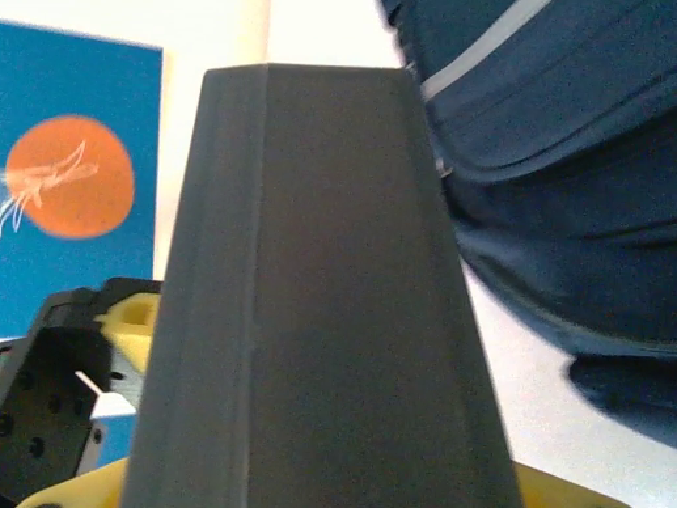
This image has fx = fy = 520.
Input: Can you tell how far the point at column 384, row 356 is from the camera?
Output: 6.3cm from the camera.
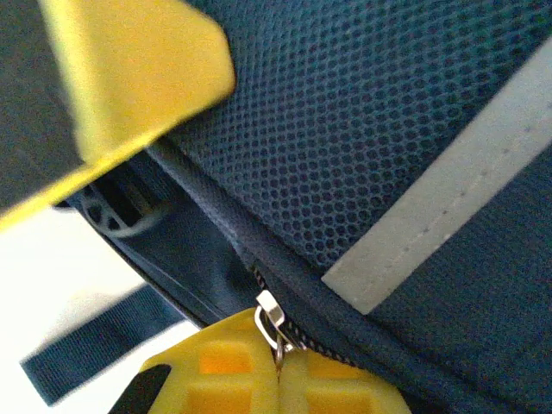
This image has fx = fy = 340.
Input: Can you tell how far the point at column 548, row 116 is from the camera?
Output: 5.4cm from the camera.
